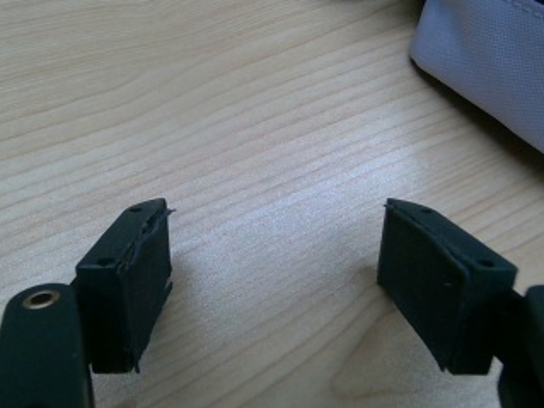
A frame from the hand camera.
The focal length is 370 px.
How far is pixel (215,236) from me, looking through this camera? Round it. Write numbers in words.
eleven centimetres
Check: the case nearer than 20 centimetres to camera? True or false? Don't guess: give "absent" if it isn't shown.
true
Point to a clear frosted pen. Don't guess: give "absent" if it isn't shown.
absent
